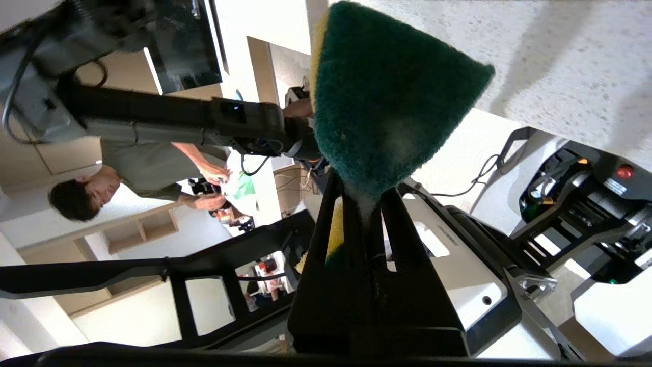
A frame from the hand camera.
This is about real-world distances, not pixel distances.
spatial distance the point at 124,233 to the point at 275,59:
3.558 m
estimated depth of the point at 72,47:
0.381 m
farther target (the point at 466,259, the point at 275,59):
the point at 275,59
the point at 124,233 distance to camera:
4.912 m
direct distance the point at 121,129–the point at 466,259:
0.516 m
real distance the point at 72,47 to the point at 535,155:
1.067 m
